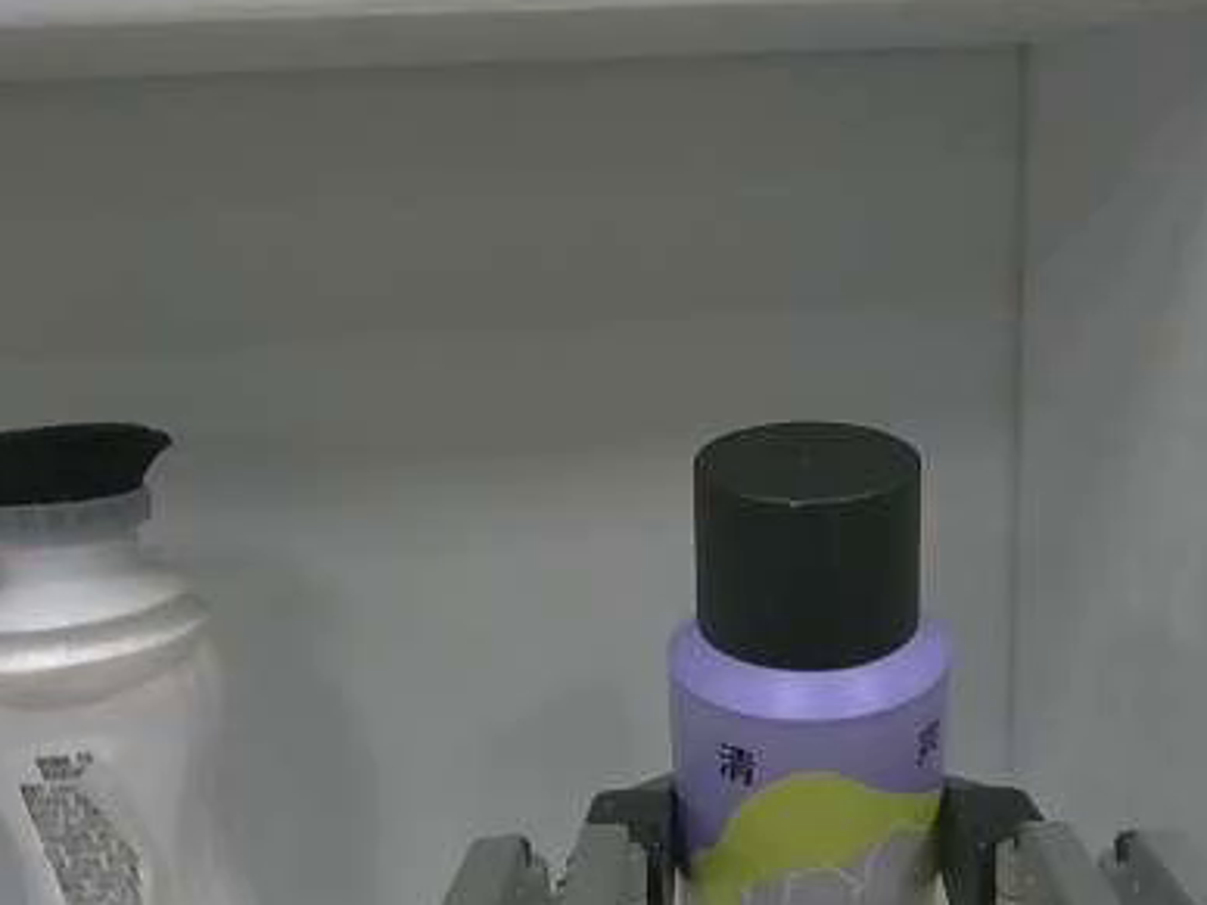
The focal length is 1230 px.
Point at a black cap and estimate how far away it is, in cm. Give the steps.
Position in the image: (38, 464)
Edge pixels: (48, 429), (53, 503)
Span in pixels = √((53 - 48)² + (503 - 429)²) = 74 px
Real span ≈ 1.2 cm
Distance from the camera = focal length · real span / span in pixels = 1230 · 1.2 / 74 = 19.9 cm
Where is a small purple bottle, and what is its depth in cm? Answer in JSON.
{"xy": [807, 667], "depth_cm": 17.2}
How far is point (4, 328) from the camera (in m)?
0.24
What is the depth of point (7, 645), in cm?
19.5
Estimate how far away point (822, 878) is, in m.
0.18
